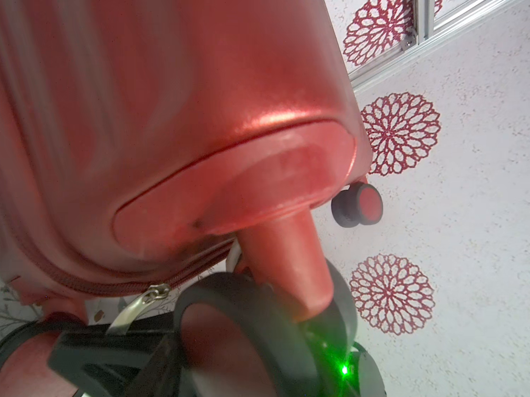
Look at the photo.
* **forward TCP travel left to the red zipper track at 97,285 (cm):** 4.1
* **end effector lateral offset to the red zipper track at 97,285 (cm):** 8.4 left
